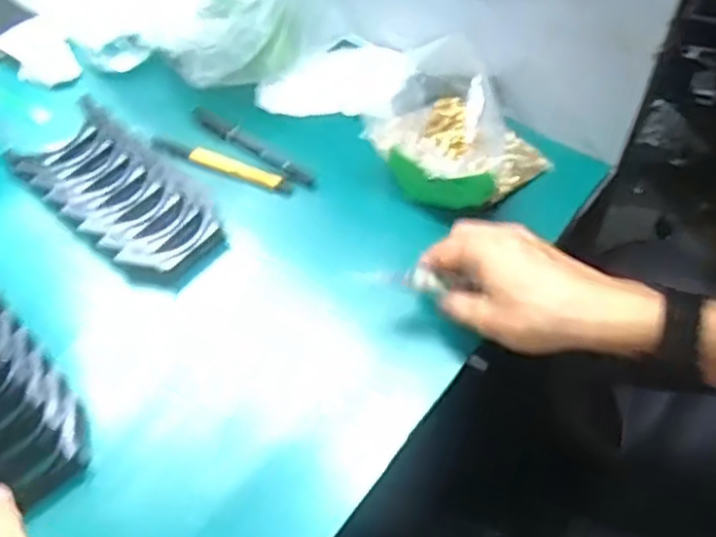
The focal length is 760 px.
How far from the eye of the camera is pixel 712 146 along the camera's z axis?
130.3 centimetres

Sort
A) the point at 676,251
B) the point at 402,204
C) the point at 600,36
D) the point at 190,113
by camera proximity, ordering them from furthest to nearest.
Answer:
the point at 676,251 → the point at 190,113 → the point at 402,204 → the point at 600,36

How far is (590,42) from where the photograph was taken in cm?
55.6

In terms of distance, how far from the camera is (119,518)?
48.5 cm

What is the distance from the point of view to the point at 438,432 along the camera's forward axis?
664 millimetres

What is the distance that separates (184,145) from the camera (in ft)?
2.15

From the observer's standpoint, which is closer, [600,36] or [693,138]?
[600,36]

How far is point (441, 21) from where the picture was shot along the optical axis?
0.64 metres

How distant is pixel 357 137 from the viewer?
0.65 meters

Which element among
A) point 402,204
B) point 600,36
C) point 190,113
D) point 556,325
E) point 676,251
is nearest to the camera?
point 556,325

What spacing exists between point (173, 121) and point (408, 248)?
0.25 metres

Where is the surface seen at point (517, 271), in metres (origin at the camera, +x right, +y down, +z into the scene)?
(0.095, 0.002, 0.454)

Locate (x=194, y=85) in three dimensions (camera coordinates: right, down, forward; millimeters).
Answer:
(-148, -166, 684)

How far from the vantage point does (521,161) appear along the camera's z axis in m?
0.61

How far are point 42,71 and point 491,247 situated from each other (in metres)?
0.47

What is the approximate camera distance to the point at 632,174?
4.035 ft

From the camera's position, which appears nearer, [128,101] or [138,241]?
[138,241]

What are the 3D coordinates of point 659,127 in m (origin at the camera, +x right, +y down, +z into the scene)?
(0.514, -0.240, 1.294)

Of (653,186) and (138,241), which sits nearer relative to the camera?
(138,241)

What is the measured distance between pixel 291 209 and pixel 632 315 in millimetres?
297

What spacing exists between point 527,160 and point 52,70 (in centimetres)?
44.2

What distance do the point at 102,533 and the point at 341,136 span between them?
1.176 ft

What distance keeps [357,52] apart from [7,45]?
0.33 meters
